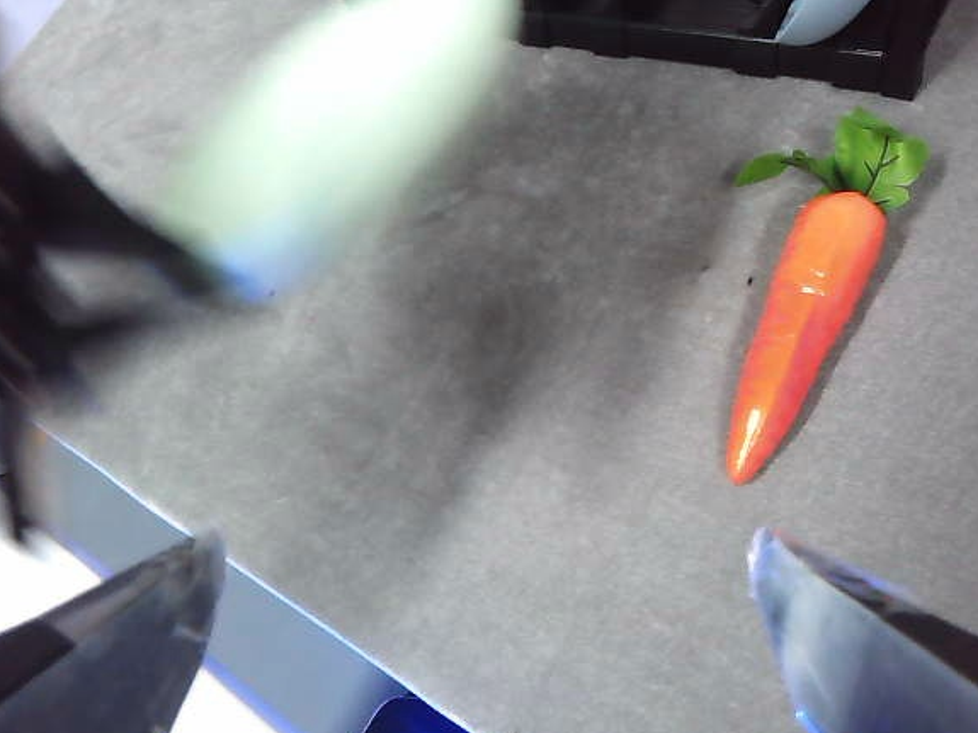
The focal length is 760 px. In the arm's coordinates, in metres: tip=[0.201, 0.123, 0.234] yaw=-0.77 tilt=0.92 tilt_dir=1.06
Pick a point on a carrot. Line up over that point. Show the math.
Carrot: pixel (827, 264)
Where the gripper would land: (658, 712)
Error right in the image ≈ 0.096 m
Error up in the image ≈ 0.174 m
Image right, in the arm's axes = (cos(yaw), sin(yaw)) = (cos(-0.77), sin(-0.77)) = (0.718, -0.696)
Image up, in the arm's axes = (-sin(yaw), cos(yaw)) = (0.696, 0.718)
Move = error right * image right + error up * image up = 0.096 * (0.718, -0.696) + 0.174 * (0.696, 0.718) = (0.190, 0.058) m
Goal = tip + move = (0.201, 0.123) + (0.190, 0.058) = (0.391, 0.181) m
Distance to move = sqrt(0.190^2 + 0.058^2) = 0.199 m
Lined up to begin with (within 0.02 m)? 0.199 >= 0.02, so no
